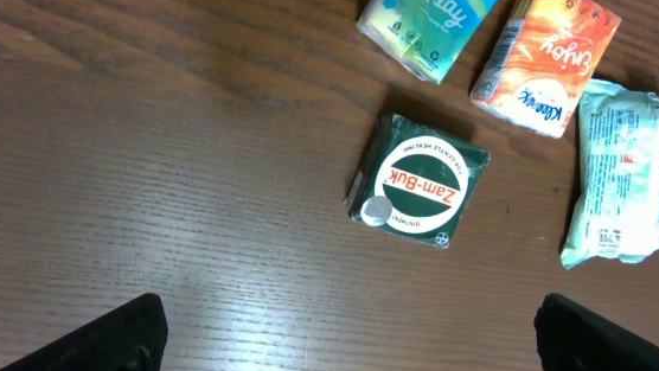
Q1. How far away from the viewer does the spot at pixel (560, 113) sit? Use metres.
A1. Approximately 0.206 metres.

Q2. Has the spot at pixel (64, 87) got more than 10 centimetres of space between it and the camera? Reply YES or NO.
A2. YES.

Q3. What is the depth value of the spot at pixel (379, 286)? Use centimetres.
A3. Approximately 24.9 centimetres.

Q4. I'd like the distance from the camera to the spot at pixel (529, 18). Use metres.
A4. Approximately 0.194 metres.

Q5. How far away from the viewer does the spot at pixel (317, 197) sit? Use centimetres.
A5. Approximately 22.6 centimetres.

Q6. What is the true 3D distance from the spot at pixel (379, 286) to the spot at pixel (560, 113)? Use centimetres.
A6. Approximately 14.8 centimetres.

